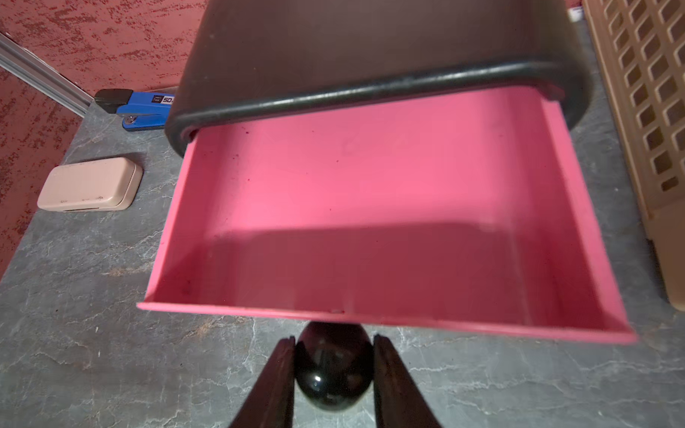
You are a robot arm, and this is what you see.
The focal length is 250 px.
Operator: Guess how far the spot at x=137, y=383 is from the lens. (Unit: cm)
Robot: 27.0 cm
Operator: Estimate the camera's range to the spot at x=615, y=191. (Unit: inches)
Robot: 9.2 in
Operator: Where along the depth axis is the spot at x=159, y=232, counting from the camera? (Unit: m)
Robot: 0.332 m
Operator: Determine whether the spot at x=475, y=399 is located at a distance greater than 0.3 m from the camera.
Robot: no
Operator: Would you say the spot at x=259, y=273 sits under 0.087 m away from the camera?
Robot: no
